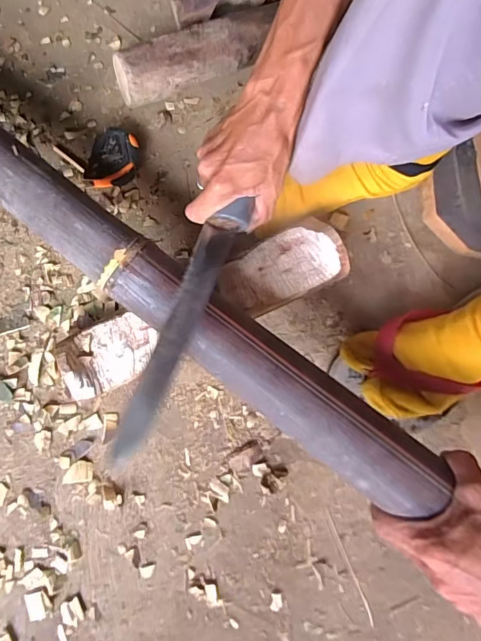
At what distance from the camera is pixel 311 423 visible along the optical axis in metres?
0.421

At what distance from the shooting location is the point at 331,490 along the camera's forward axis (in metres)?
0.547

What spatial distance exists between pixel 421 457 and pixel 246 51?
422 mm

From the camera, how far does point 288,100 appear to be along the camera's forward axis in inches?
13.33

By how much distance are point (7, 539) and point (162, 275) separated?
1.024 ft

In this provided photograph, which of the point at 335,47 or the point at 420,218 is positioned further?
the point at 420,218

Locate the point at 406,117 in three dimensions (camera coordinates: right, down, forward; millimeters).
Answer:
(103, -135, 293)

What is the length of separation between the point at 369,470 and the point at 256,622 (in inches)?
8.41

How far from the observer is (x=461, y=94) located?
28.5 cm

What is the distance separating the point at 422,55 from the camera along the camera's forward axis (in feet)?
0.762

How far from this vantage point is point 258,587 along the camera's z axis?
53.2 cm

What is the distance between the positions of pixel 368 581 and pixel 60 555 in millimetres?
300

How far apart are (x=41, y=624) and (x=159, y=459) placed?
18.0 cm

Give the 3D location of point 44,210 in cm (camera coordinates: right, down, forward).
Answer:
(-18.5, -10.4, 37.6)

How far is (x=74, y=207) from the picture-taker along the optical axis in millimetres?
381

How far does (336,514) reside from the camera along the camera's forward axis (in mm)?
551

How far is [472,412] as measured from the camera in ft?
1.893

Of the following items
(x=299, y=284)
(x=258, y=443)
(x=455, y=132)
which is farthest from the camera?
(x=258, y=443)

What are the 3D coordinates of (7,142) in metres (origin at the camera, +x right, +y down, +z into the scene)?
(-0.230, -0.175, 0.371)

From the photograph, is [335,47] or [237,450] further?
[237,450]

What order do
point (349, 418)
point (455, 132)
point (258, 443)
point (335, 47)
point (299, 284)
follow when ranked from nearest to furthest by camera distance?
point (335, 47) → point (455, 132) → point (349, 418) → point (299, 284) → point (258, 443)

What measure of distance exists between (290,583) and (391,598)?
0.314 ft

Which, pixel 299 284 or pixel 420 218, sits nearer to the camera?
pixel 299 284
